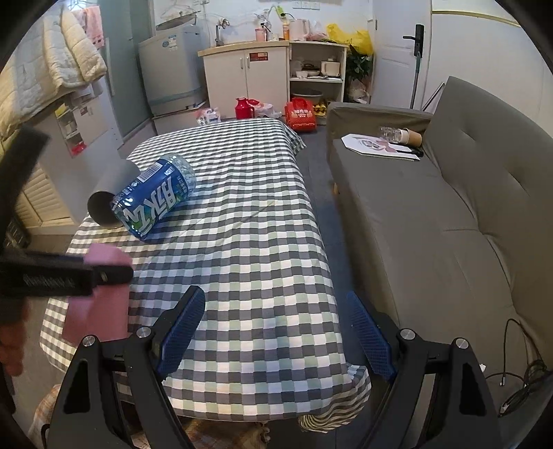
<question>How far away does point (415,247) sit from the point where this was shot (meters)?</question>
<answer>roughly 0.472 m</answer>
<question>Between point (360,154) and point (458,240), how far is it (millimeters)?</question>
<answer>roughly 505 mm</answer>
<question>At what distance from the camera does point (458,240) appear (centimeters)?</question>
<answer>roughly 47.0 cm</answer>
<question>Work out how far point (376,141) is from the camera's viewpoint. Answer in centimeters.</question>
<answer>roughly 83.9 cm</answer>
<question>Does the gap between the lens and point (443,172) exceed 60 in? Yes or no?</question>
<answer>no</answer>
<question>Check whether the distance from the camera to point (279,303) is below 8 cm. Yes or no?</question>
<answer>no</answer>
